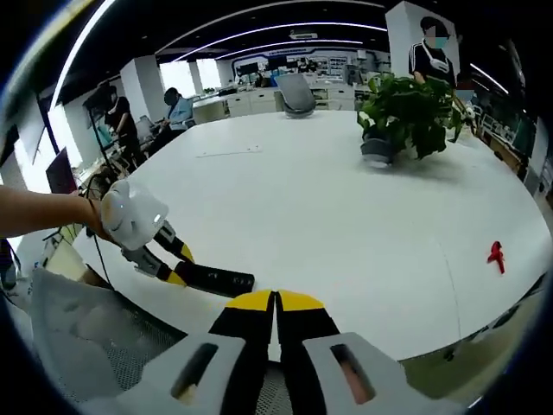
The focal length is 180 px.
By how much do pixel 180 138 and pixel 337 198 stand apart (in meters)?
1.07

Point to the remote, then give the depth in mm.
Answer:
(216, 278), 266 mm

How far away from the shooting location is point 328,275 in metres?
0.26

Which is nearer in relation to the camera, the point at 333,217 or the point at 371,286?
the point at 371,286

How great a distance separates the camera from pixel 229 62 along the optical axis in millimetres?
4796

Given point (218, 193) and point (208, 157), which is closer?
point (218, 193)

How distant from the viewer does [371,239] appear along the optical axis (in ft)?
0.96

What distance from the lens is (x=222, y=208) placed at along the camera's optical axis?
16.22 inches

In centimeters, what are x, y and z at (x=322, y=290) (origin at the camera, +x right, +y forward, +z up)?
(6.8, 24.2, -11.8)

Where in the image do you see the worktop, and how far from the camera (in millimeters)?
(346, 207), 357 millimeters

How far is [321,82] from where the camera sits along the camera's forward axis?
87.05 inches

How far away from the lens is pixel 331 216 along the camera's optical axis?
347mm

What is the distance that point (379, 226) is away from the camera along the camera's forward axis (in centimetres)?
30.8

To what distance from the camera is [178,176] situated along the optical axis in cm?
58.3

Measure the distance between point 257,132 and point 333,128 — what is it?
0.34 m

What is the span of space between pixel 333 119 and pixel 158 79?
4.92 m

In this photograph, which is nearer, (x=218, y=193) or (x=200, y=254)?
(x=200, y=254)

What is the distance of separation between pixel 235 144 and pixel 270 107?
6.924ft

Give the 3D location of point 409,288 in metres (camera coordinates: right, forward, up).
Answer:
(0.207, 0.208, -0.124)
